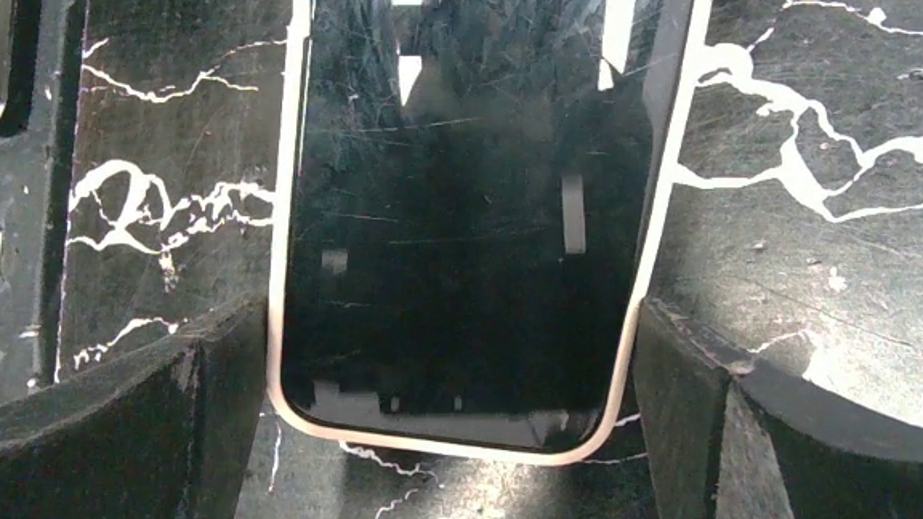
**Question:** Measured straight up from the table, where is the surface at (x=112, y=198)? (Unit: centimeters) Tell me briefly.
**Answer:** The surface at (x=112, y=198) is 0.0 centimetres above the table.

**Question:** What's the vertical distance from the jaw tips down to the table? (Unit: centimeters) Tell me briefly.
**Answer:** To bring its tips level with the table, the hand must descend 2.2 centimetres.

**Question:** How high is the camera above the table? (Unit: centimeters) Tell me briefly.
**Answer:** The lens's height over the table is 16.5 centimetres.

